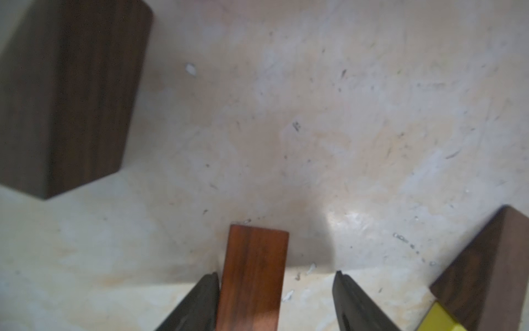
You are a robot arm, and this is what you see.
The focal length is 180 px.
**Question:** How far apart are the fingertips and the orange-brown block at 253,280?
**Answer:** 0.5 in

